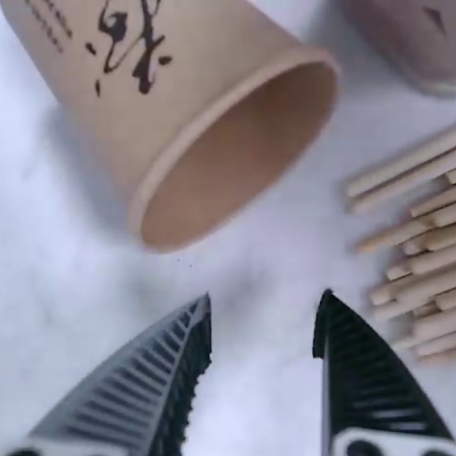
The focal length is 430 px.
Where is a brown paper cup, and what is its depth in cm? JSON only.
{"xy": [206, 125], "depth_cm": 8.8}
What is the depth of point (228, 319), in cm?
16.4
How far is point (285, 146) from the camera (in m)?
0.149
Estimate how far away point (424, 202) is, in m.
0.148
